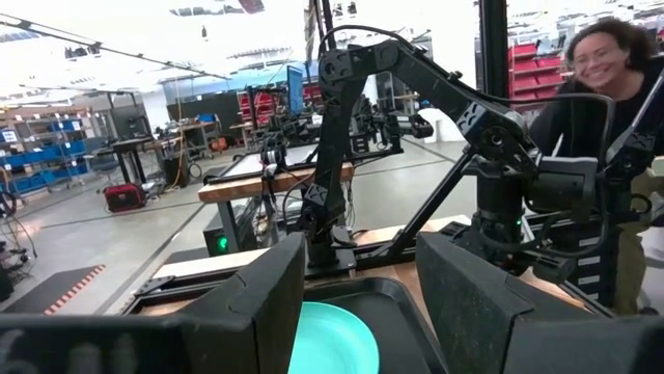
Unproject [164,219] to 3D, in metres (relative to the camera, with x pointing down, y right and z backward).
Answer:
(0.380, -2.151, -4.239)

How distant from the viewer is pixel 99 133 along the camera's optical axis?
17.977ft

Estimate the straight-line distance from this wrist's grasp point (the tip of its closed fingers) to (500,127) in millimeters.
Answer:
372

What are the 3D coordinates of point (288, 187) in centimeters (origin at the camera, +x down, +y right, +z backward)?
(-1.1, -22.6, -168.3)

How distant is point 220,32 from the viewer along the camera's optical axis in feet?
16.566

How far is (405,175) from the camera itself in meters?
4.438

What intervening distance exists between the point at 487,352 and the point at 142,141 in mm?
6098

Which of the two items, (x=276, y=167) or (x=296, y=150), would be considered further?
(x=296, y=150)

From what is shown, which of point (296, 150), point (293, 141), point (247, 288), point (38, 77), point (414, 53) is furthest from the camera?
point (38, 77)

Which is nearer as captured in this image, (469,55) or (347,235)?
(347,235)

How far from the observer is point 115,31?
4515 millimetres

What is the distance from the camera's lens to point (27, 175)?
196.21 inches

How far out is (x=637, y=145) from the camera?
24.52 inches

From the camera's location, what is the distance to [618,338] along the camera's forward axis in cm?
4.0

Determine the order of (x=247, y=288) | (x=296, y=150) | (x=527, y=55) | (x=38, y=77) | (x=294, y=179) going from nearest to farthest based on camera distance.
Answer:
1. (x=247, y=288)
2. (x=294, y=179)
3. (x=296, y=150)
4. (x=38, y=77)
5. (x=527, y=55)

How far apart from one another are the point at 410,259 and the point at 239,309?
0.634 meters

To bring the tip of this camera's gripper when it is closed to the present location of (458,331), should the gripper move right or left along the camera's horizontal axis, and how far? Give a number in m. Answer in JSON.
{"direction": "right", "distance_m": 0.019}

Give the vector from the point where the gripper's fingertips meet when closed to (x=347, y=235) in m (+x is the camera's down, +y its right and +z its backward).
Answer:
(0.082, 0.019, -0.640)

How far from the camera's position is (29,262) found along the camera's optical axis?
3.534 meters

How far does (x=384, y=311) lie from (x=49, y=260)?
4307 mm

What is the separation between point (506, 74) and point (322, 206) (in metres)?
0.395

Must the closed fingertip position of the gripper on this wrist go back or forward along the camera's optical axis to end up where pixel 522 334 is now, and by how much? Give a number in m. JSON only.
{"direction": "back", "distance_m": 0.053}

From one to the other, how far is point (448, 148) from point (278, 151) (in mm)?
4308

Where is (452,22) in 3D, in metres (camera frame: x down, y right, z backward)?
(-2.544, 1.807, -5.074)

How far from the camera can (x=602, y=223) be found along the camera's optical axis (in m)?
0.653

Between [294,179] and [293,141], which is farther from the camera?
[293,141]

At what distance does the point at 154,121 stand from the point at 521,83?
6250 mm
